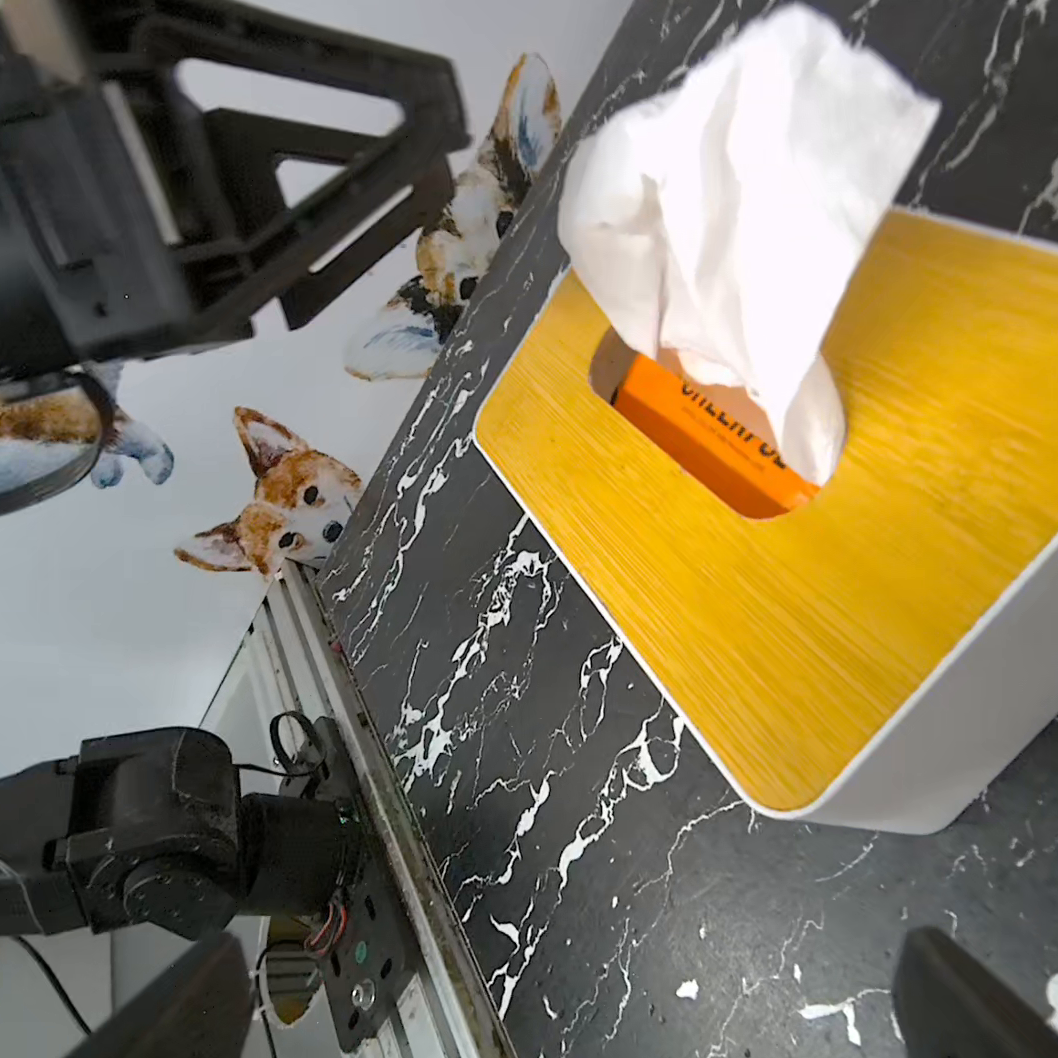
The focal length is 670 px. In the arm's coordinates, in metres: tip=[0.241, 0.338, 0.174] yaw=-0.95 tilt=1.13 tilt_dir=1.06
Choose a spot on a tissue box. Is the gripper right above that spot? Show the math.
Tissue box: at (866, 640)
Spot straight below the gripper: (937, 972)
Offset right in the picture ≈ 0.029 m (measured parallel to the ground, though from here the point appears left of the landing spot)
Offset up in the picture ≈ 0.059 m
Picture right, in the arm's axes = (cos(yaw), sin(yaw)) = (cos(-0.95), sin(-0.95)) = (0.582, -0.813)
Picture up, in the arm's axes = (-sin(yaw), cos(yaw)) = (0.813, 0.582)
Move = offset right · picture right + offset up · picture up = 0.029 · (0.582, -0.813) + 0.059 · (0.813, 0.582) = (0.065, 0.011) m
New position = tip + move = (0.241, 0.338) + (0.065, 0.011) = (0.306, 0.349) m
Distance to move = √(0.065² + 0.011²) = 0.066 m
Lined up (within 0.02 m)? 0.066 ≥ 0.02, so no
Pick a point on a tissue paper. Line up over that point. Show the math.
Tissue paper: at (733, 186)
Spot straight below the gripper: (937, 972)
Offset right in the picture ≈ 0.037 m (measured parallel to the ground, though from here the point appears left of the landing spot)
Offset up in the picture ≈ 0.133 m
Picture right, in the arm's axes = (cos(yaw), sin(yaw)) = (cos(-0.95), sin(-0.95)) = (0.582, -0.813)
Picture up, in the arm's axes = (-sin(yaw), cos(yaw)) = (0.813, 0.582)
Move = offset right · picture right + offset up · picture up = 0.037 · (0.582, -0.813) + 0.133 · (0.813, 0.582) = (0.130, 0.047) m
New position = tip + move = (0.241, 0.338) + (0.130, 0.047) = (0.371, 0.385) m
Distance to move = √(0.130² + 0.047²) = 0.138 m
Already lined up (within 0.02 m)? 0.138 ≥ 0.02, so no
